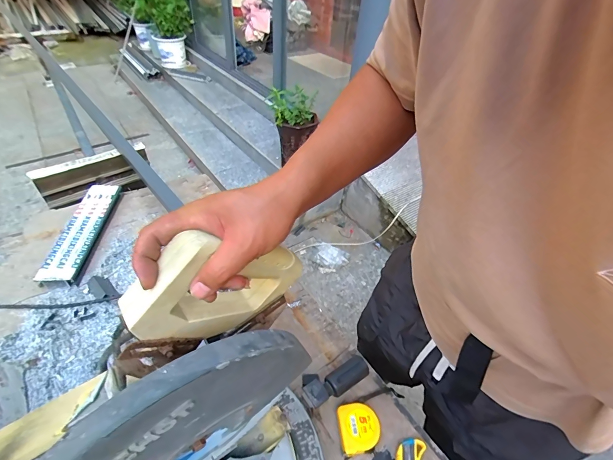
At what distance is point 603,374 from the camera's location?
218mm

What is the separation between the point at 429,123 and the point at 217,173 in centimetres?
204.1

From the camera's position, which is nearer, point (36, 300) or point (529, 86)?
point (529, 86)

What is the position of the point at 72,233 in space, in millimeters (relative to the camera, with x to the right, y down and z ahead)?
(-578, 8, 786)

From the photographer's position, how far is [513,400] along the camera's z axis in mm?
432

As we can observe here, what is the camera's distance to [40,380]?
0.560 meters

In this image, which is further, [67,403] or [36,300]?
[36,300]

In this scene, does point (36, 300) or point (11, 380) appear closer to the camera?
point (11, 380)

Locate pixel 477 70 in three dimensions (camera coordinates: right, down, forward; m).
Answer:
(0.124, -0.115, 0.230)

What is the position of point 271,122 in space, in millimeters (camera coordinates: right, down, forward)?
(-256, -787, 2322)

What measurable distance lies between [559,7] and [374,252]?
5.466ft

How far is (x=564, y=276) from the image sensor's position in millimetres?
215

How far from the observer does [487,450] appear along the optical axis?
0.515m

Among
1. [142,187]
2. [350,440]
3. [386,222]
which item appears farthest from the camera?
[386,222]

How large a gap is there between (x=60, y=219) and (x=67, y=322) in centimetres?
37.9

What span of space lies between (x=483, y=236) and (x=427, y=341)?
0.349 meters

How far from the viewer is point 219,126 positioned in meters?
2.643

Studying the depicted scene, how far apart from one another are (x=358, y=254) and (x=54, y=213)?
1.348 meters

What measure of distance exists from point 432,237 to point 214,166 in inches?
82.81

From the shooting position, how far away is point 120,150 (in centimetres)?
102.1

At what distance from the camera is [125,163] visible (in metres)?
1.030

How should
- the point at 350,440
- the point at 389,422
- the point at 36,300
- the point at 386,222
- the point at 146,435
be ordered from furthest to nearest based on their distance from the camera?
the point at 386,222 > the point at 36,300 > the point at 389,422 > the point at 350,440 > the point at 146,435

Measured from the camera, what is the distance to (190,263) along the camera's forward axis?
277 mm
